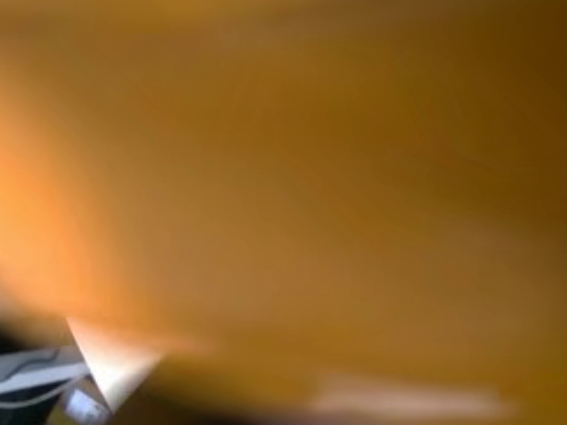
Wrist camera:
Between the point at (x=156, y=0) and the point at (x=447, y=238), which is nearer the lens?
Between the point at (x=447, y=238) and the point at (x=156, y=0), the one that comes first in depth is the point at (x=447, y=238).
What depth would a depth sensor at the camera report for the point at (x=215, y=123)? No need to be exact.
From the lens, the point at (x=215, y=123) is about 98 mm away.
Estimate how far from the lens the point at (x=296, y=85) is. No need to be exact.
The estimated depth of the point at (x=296, y=85) from the camera is 90 mm.
